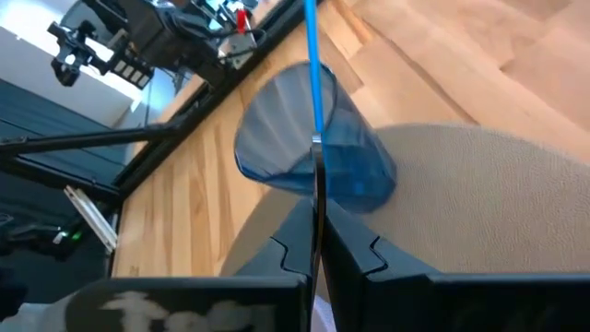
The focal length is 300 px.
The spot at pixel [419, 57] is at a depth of 11 inches.
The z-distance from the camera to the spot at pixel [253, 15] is 21 inches.
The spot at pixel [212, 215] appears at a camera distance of 16 inches.
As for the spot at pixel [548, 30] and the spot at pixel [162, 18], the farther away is the spot at pixel [162, 18].
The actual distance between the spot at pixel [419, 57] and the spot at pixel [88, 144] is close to 21 inches.
